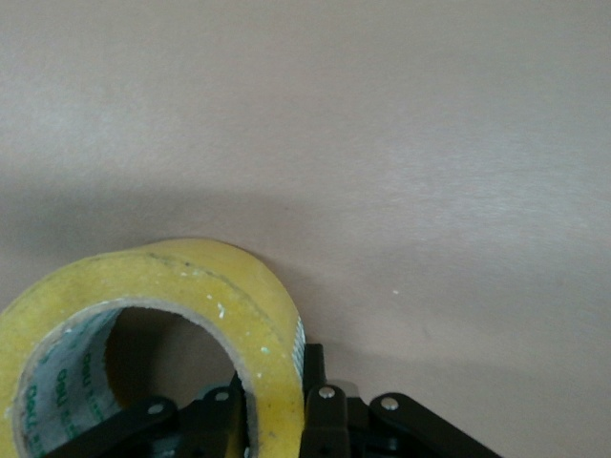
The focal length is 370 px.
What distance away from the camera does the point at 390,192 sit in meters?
0.158

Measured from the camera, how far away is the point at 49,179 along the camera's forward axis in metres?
0.159

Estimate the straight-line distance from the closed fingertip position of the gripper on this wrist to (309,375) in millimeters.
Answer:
35

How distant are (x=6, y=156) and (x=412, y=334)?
193 mm

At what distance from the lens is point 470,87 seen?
15.5 centimetres

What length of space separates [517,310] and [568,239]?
0.038 meters

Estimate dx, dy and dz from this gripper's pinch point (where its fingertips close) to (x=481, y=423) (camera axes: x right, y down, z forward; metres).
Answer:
(0.089, 0.027, 0.001)

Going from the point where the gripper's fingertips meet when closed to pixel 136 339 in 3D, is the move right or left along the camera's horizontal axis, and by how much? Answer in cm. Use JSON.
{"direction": "left", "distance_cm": 6.5}

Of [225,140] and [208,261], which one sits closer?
[208,261]

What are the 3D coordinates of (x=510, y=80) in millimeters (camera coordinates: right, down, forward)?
(86, -64, 155)

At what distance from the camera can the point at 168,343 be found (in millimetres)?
163

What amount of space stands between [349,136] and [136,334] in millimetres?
127

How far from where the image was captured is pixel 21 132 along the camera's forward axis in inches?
6.20

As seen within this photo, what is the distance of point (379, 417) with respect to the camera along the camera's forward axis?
105 mm

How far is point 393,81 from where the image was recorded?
6.10 inches

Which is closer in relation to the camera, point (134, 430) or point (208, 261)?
point (134, 430)

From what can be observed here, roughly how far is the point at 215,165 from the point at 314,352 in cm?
8.8

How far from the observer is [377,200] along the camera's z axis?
0.159m

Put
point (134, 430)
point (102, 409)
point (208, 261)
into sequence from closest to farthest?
point (134, 430) < point (208, 261) < point (102, 409)

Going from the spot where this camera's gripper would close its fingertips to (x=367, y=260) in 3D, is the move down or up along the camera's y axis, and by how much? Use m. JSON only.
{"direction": "up", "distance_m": 0.047}

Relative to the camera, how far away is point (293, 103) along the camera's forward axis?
0.511 ft

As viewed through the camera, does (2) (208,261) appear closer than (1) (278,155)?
Yes

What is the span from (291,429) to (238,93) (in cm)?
12.9

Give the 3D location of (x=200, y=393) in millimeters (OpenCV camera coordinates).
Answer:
(-48, 73, 164)

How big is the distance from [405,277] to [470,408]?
67mm

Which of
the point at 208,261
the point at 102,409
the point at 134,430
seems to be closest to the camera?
the point at 134,430

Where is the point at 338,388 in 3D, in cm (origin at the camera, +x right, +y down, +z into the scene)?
(1.0, 5.1, 11.9)
